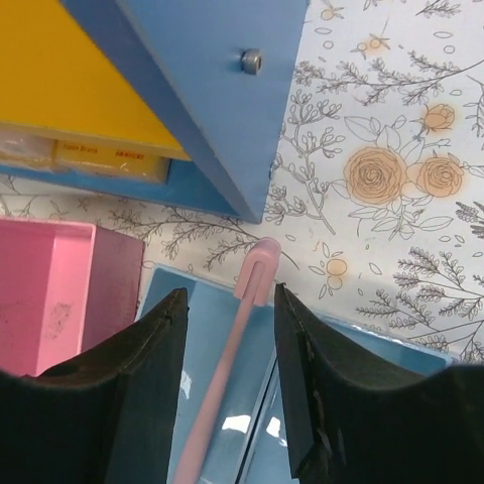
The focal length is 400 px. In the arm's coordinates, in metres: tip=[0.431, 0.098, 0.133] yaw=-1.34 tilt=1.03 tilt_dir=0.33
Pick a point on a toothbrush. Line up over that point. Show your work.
Toothbrush: pixel (259, 267)
Going straight down, the gripper lands at: (244, 298)
Gap right in the picture: about 0.009 m
Gap up in the picture: about 0.014 m
Picture right, in the arm's axes = (cos(yaw), sin(yaw)) = (cos(-1.34), sin(-1.34)) = (0.229, -0.973)
Picture up, in the arm's axes = (-sin(yaw), cos(yaw)) = (0.973, 0.229)
Move = gap right * picture right + gap up * picture up = 0.009 * (0.229, -0.973) + 0.014 * (0.973, 0.229) = (0.016, -0.006) m
Goal = tip + move = (0.431, 0.098) + (0.016, -0.006) = (0.447, 0.092) m
Distance to move = sqrt(0.016^2 + (-0.006)^2) = 0.017 m
Lined up already (within 0.02 m)? 0.017 < 0.02, so yes
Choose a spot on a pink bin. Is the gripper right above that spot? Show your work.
Pink bin: pixel (53, 286)
Going straight down, the gripper lands at: (244, 298)
Gap right in the picture: about -0.149 m
Gap up in the picture: about 0.011 m
Picture right, in the arm's axes = (cos(yaw), sin(yaw)) = (cos(-1.34), sin(-1.34)) = (0.229, -0.973)
Picture up, in the arm's axes = (-sin(yaw), cos(yaw)) = (0.973, 0.229)
Move = gap right * picture right + gap up * picture up = -0.149 * (0.229, -0.973) + 0.011 * (0.973, 0.229) = (-0.023, 0.147) m
Goal = tip + move = (0.431, 0.098) + (-0.023, 0.147) = (0.408, 0.245) m
Distance to move = sqrt((-0.023)^2 + 0.147^2) = 0.149 m
Lined up (within 0.02 m)? 0.149 >= 0.02, so no
